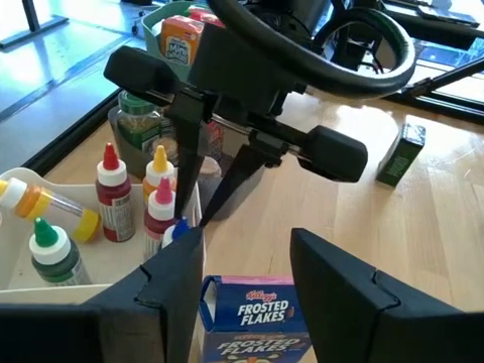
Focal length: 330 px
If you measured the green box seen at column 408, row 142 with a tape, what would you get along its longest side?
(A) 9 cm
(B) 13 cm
A
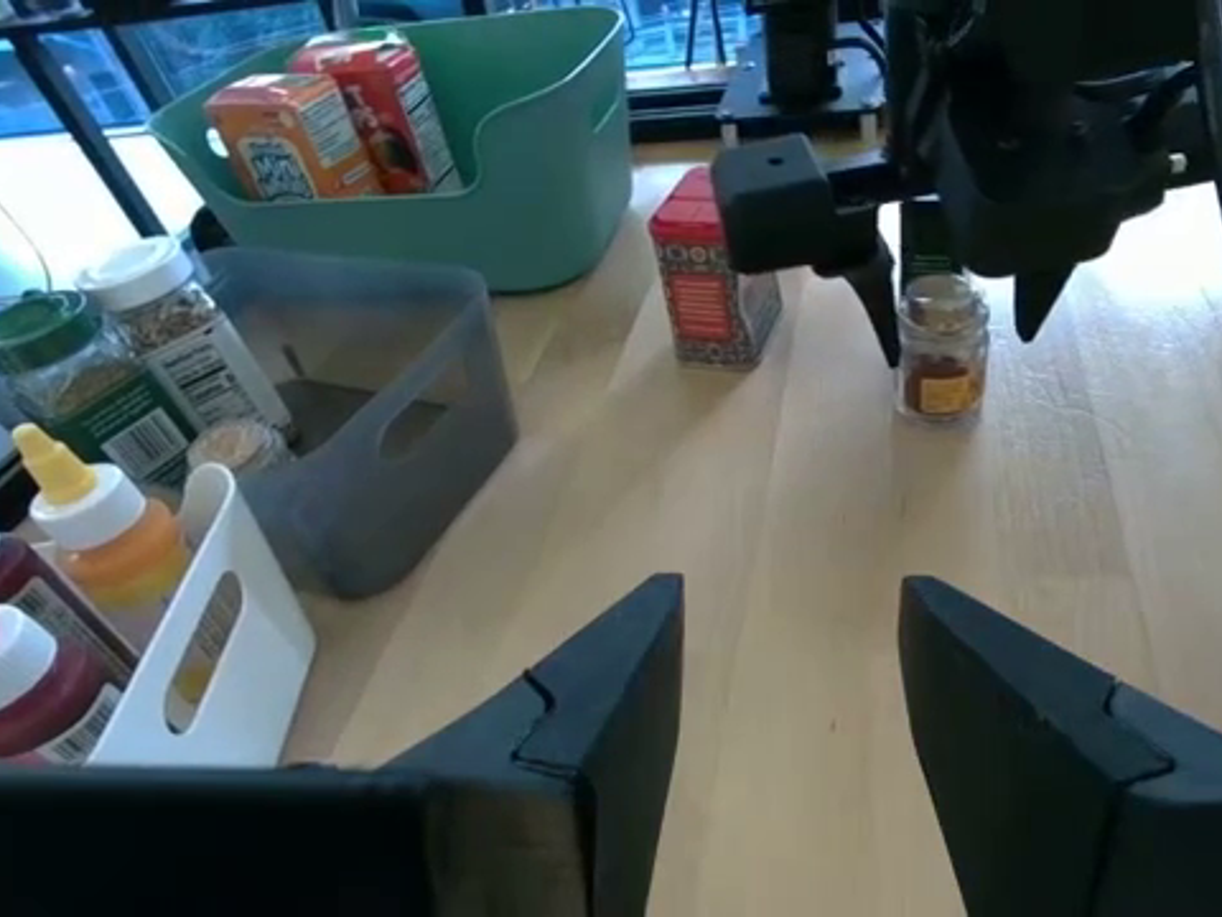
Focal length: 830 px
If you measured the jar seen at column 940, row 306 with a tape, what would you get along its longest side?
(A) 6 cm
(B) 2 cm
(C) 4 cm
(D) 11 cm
A
